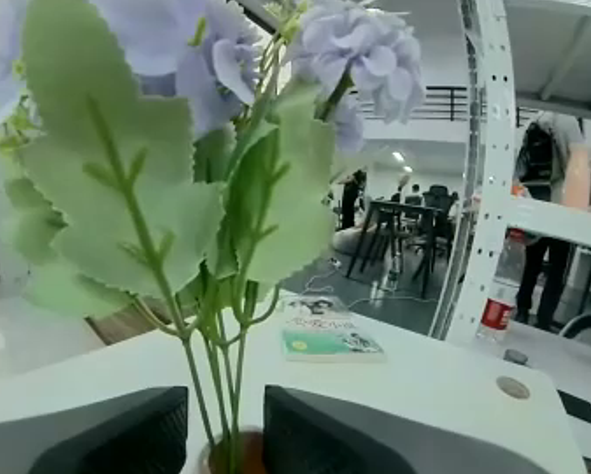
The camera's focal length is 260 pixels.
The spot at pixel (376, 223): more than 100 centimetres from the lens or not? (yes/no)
Yes
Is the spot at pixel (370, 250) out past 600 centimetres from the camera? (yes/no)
No
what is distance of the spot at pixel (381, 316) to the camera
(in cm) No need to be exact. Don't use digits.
One hundred seventy-six centimetres
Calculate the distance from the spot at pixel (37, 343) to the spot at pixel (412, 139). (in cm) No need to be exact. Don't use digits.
Six hundred eighty centimetres
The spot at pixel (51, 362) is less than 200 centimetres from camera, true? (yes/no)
Yes
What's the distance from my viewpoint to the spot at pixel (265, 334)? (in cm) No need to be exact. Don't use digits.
Forty-two centimetres
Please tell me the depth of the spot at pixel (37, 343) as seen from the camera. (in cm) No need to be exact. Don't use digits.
One hundred twelve centimetres
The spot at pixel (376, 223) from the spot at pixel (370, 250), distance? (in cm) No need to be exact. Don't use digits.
Twenty-eight centimetres
